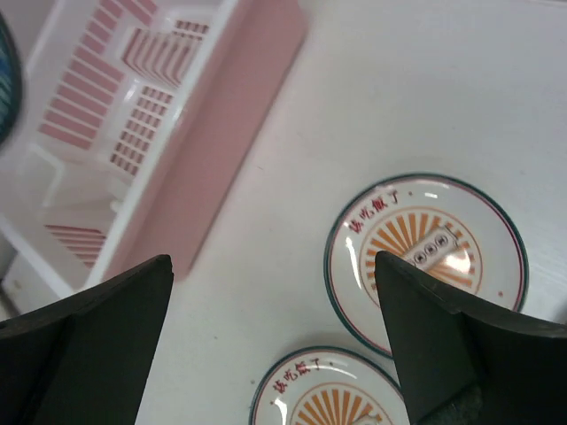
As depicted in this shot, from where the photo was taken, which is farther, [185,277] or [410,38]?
[185,277]

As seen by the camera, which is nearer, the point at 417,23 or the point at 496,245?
the point at 496,245

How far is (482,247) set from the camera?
1.036 ft

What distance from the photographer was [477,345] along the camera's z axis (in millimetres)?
69

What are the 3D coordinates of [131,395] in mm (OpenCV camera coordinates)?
(-48, 57, 109)

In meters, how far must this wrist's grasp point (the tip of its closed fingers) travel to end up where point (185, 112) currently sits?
0.22

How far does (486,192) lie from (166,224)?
1.086 feet

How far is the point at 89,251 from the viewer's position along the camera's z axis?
42.2 cm

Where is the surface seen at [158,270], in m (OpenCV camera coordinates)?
(-0.048, 0.021, 0.132)

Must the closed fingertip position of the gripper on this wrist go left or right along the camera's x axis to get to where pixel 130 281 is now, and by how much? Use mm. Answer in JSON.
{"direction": "left", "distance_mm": 44}

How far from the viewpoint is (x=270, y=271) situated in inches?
16.12

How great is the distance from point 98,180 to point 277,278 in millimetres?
300

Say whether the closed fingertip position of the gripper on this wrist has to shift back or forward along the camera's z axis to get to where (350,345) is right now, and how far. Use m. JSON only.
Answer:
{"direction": "forward", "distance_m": 0.202}

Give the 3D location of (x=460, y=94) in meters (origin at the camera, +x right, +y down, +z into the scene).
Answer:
(0.179, -0.124, 0.355)

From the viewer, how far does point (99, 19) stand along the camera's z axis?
49.8 cm

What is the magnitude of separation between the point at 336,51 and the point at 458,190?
229mm

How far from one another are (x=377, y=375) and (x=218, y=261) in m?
0.23

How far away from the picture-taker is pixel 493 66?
34.6cm

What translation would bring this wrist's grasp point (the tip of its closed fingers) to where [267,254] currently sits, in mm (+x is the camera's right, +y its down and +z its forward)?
(-15, 28, 266)

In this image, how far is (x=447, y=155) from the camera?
348 millimetres

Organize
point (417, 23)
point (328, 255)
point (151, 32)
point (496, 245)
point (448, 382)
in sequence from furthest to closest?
point (151, 32) > point (417, 23) > point (328, 255) > point (496, 245) > point (448, 382)

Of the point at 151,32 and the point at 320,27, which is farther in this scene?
the point at 151,32

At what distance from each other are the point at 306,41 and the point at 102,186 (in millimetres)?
349

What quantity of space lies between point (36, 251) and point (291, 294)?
0.28 m

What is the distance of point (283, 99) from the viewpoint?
1.481ft

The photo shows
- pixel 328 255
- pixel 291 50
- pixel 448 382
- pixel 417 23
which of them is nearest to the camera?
pixel 448 382

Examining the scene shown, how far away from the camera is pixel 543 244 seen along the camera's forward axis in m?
0.30
